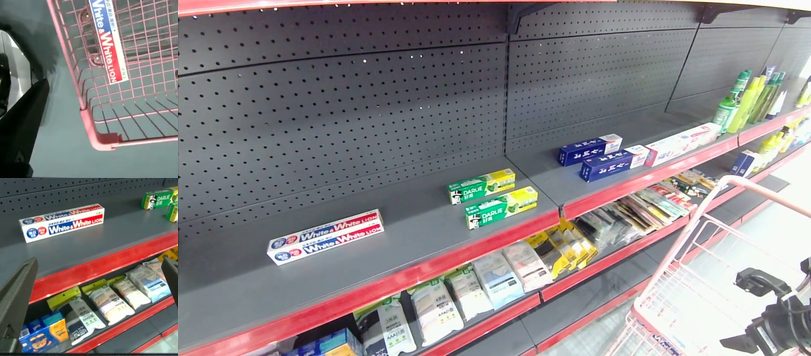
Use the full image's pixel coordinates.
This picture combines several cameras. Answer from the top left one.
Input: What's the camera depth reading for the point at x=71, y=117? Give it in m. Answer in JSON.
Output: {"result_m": 1.10}
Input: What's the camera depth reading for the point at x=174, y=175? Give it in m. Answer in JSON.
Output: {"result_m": 1.28}
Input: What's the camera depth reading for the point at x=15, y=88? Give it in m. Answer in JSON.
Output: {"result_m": 0.76}
